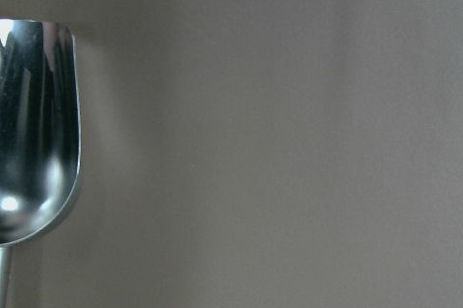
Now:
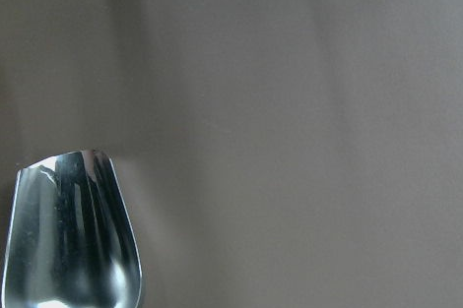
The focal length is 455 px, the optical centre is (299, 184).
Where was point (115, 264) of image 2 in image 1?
[54, 157]
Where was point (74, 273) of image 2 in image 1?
[7, 155]
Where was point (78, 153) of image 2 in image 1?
[39, 23]
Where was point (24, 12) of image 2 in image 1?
out of view
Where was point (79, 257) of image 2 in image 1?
[16, 139]
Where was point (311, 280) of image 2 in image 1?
[264, 227]
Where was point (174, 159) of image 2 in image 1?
[146, 60]
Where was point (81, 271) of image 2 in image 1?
[15, 155]
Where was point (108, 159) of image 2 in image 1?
[72, 40]
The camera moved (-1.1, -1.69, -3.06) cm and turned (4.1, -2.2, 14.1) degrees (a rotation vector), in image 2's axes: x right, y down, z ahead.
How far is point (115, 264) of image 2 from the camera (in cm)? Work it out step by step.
Match in image 1: (54, 157)
Lens distortion: small
Without the rotation = (54, 157) rotated by (-4.1, 2.2, -14.1) degrees = (80, 247)
Parallax in x = 80 - 115 = -35 px
Pixels from centre = 80 - 299 = -219 px
Depth = (focal length * move right - pixels from centre * move ahead) / parallax = (455 * (-1.1) - (-219) * (-3.06)) / (-35) = (-500.5 - 670.14) / (-35) = -1170.64 / (-35) = 33.4 cm
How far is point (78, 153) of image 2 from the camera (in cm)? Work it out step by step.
Match in image 1: (39, 23)
Lens distortion: small
Without the rotation = (39, 23) rotated by (-4.1, 2.2, -14.1) degrees = (40, 124)
Parallax in x = 40 - 78 = -38 px
Pixels from centre = 40 - 299 = -259 px
Depth = (focal length * move right - pixels from centre * move ahead) / parallax = (455 * (-1.1) - (-259) * (-3.06)) / (-38) = (-500.5 - 792.54) / (-38) = -1293.04 / (-38) = 34.0 cm
